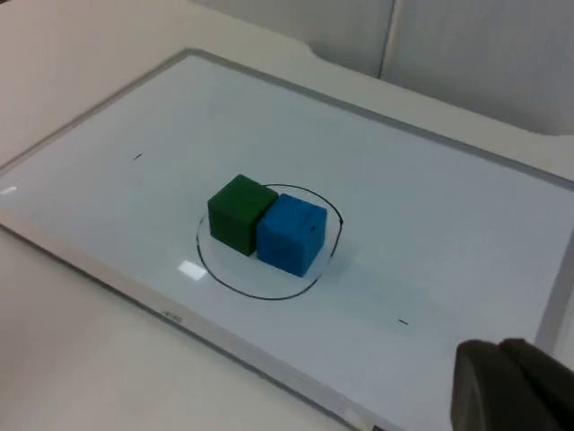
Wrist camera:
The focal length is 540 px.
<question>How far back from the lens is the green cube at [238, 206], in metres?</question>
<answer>Around 0.506 m.</answer>
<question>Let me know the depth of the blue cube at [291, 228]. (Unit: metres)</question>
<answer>Depth: 0.488 m.</answer>
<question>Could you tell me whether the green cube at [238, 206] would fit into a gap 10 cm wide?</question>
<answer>Yes.</answer>
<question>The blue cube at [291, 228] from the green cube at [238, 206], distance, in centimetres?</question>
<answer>Somewhere around 5.7 cm.</answer>
